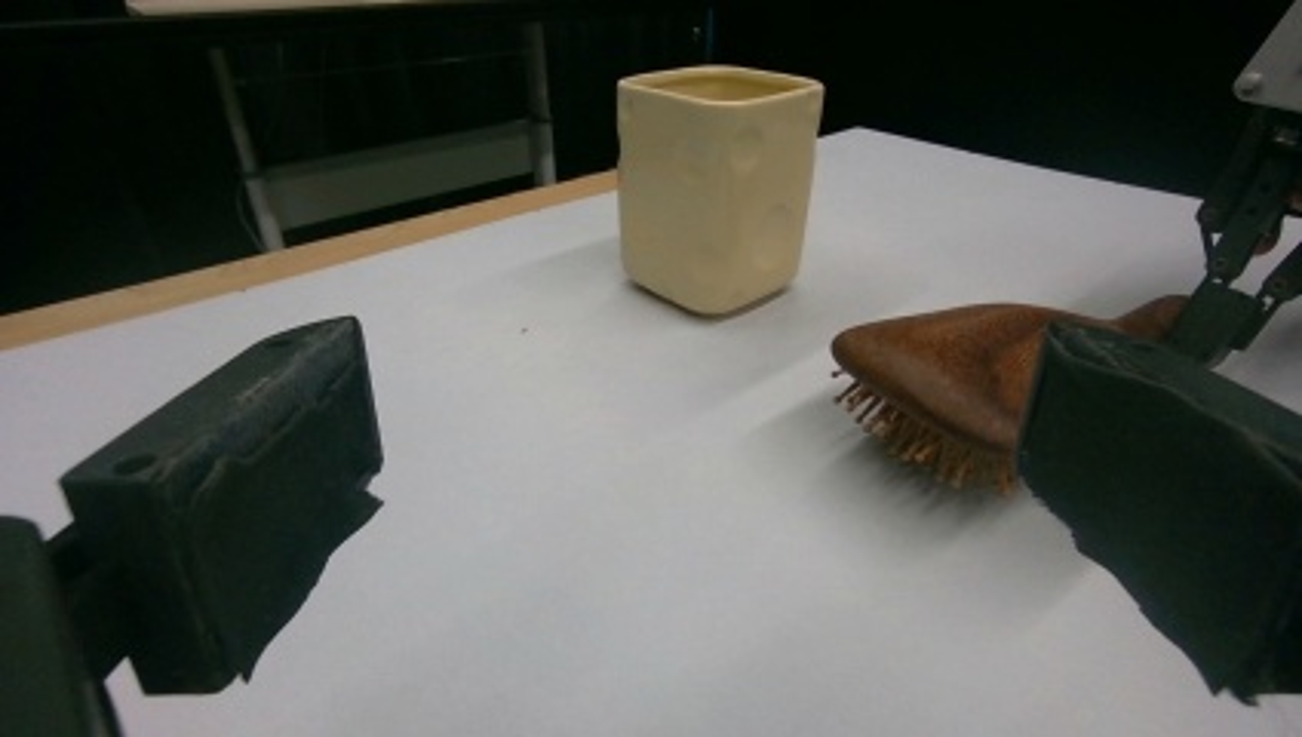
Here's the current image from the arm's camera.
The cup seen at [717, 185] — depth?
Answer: 305 mm
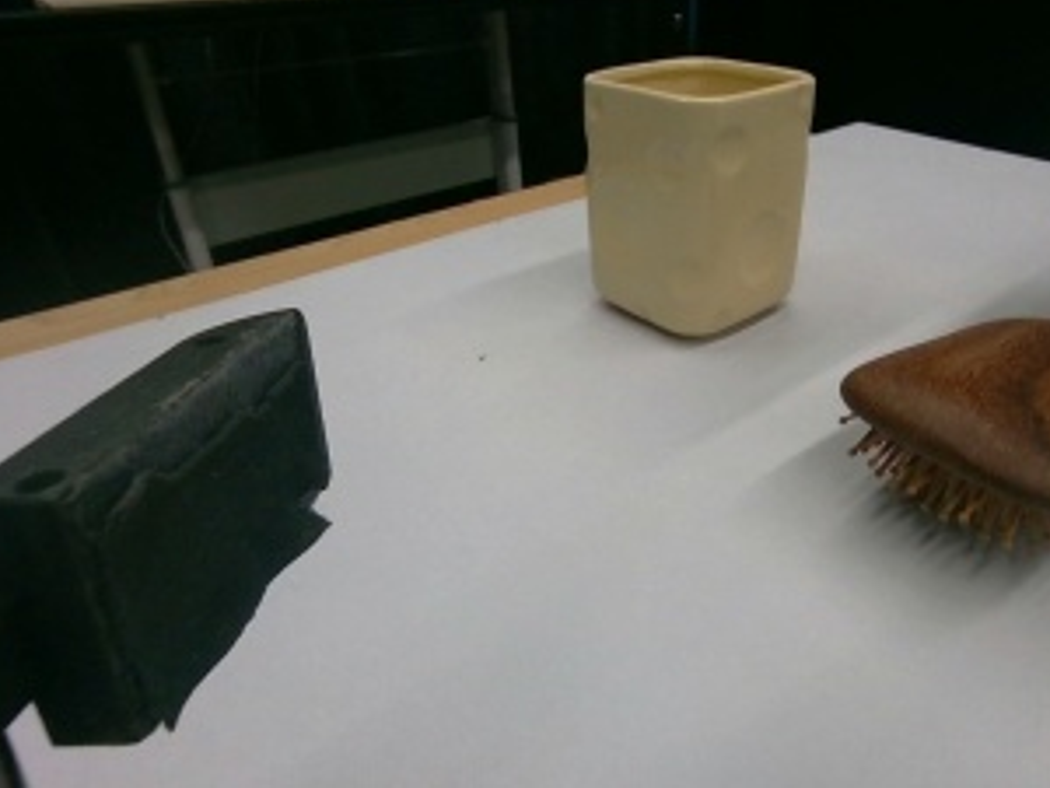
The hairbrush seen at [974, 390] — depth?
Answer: 235 mm
